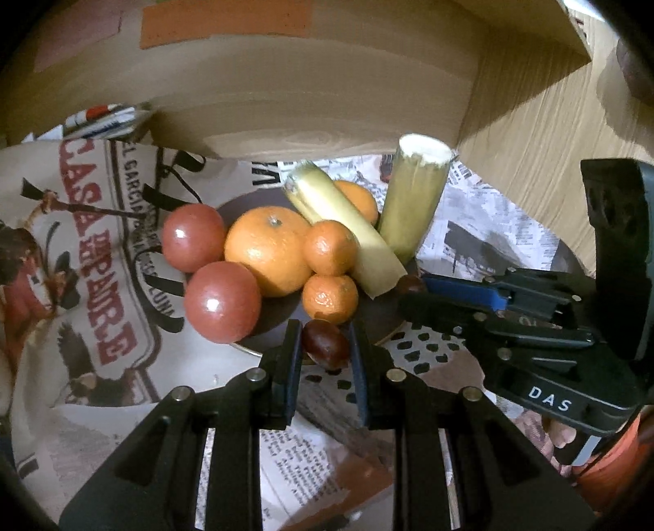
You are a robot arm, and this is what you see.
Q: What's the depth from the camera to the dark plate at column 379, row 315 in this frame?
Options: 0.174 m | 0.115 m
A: 0.174 m
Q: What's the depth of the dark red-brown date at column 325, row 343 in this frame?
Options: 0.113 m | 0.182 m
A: 0.113 m
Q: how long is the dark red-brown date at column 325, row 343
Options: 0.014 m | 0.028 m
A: 0.028 m
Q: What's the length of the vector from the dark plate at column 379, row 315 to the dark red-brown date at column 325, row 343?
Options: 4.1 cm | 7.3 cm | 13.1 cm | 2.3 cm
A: 7.3 cm
